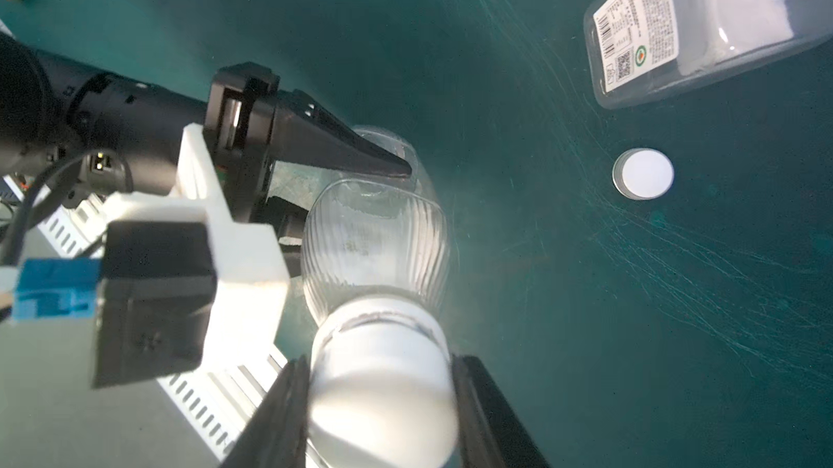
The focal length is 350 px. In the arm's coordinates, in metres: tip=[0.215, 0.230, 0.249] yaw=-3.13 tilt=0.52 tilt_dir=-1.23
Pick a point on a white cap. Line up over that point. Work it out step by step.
White cap: pixel (383, 409)
Where the gripper would land: (388, 384)
Offset right in the picture ≈ 0.000 m
Offset up in the picture ≈ -0.001 m
Picture right, in the arm's axes = (cos(yaw), sin(yaw)) = (cos(-3.13), sin(-3.13)) = (-1.000, -0.012)
Picture up, in the arm's axes = (-sin(yaw), cos(yaw)) = (0.012, -1.000)
Move = offset right * picture right + offset up * picture up = 0.000 * (-1.000, -0.012) + (-0.001) * (0.012, -1.000) = (0.000, 0.001) m
New position = tip + move = (0.215, 0.230) + (0.000, 0.001) = (0.215, 0.231) m
Length of the move = sqrt(0.000^2 + 0.001^2) = 0.001 m
Lined up to begin with (within 0.02 m)? 0.001 < 0.02, so yes
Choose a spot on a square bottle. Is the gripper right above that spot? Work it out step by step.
Square bottle: pixel (711, 14)
Where the gripper would land: (388, 384)
Offset right in the picture ≈ 0.146 m
Offset up in the picture ≈ 0.131 m
Picture right, in the arm's axes = (cos(yaw), sin(yaw)) = (cos(-3.13), sin(-3.13)) = (-1.000, -0.012)
Picture up, in the arm's axes = (-sin(yaw), cos(yaw)) = (0.012, -1.000)
Move = offset right * picture right + offset up * picture up = 0.146 * (-1.000, -0.012) + 0.131 * (0.012, -1.000) = (-0.144, -0.133) m
New position = tip + move = (0.215, 0.230) + (-0.144, -0.133) = (0.071, 0.097) m
Length of the move = sqrt((-0.144)^2 + (-0.133)^2) = 0.196 m
Lined up (within 0.02 m)? 0.196 >= 0.02, so no
